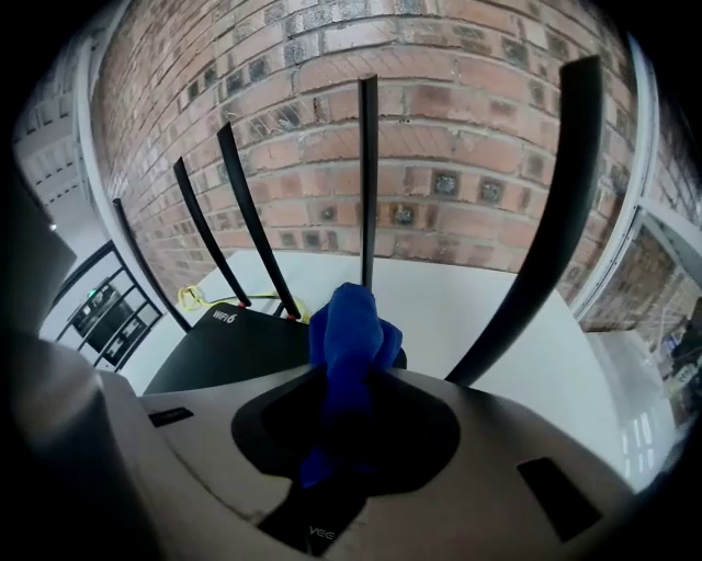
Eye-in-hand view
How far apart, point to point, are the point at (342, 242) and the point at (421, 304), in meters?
~0.205 m
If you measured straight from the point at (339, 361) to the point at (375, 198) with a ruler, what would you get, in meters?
~0.099 m
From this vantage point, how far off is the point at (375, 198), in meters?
~0.093 m
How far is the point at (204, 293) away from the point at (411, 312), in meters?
~0.415 m
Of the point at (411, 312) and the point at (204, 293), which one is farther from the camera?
the point at (204, 293)
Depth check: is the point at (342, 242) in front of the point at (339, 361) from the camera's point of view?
no
